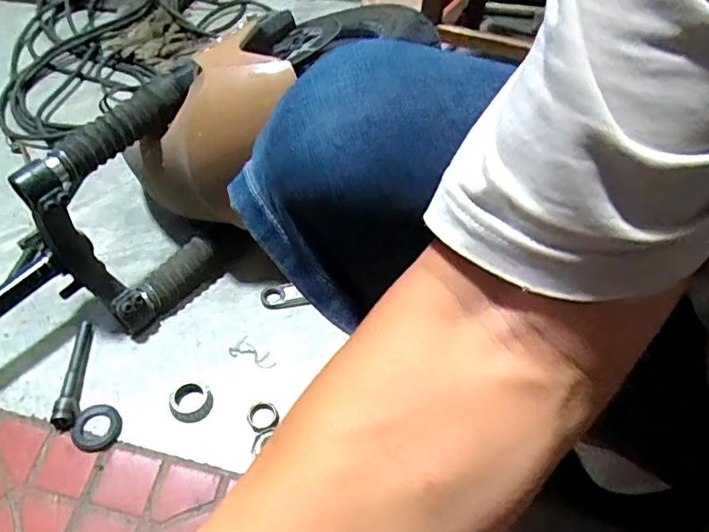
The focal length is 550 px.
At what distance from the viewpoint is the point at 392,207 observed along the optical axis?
250 mm

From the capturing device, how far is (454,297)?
23.5 cm

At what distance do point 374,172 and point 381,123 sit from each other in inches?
0.83

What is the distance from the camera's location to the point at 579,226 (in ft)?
0.640

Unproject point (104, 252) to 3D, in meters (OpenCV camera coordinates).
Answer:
(-0.340, -0.018, 0.719)

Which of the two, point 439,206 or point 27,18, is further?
point 27,18

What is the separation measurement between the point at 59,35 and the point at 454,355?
1.301 meters

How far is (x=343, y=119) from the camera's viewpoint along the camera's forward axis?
240 mm

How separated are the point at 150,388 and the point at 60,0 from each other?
1.113 metres

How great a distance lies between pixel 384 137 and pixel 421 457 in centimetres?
13.4

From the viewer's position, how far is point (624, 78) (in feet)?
0.600

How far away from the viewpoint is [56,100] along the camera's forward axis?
37.14 inches

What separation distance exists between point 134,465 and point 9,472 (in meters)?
0.126

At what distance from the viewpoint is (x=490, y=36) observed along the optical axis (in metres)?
1.092

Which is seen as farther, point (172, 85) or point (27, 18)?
point (27, 18)

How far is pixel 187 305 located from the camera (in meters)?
0.669

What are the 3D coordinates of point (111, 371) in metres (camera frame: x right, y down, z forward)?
(-0.274, 0.119, 0.598)

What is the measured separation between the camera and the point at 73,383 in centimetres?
56.7

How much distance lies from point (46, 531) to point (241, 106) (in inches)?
18.86

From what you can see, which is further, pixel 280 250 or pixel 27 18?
pixel 27 18

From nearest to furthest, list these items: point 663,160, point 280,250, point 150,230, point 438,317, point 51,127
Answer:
point 663,160
point 438,317
point 280,250
point 150,230
point 51,127

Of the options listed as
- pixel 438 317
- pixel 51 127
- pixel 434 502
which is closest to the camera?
pixel 434 502

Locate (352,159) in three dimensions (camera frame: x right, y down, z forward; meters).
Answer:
(-0.001, -0.047, 0.240)
